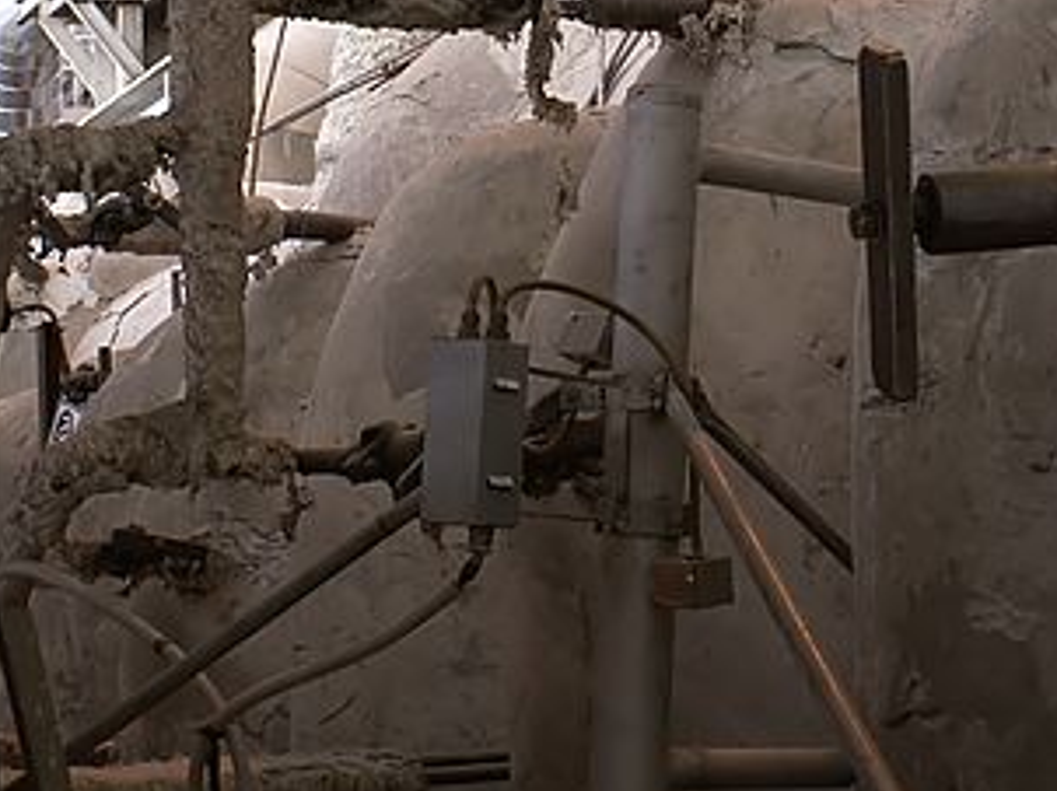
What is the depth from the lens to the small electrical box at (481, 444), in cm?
419.5
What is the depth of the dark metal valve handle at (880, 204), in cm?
288.9
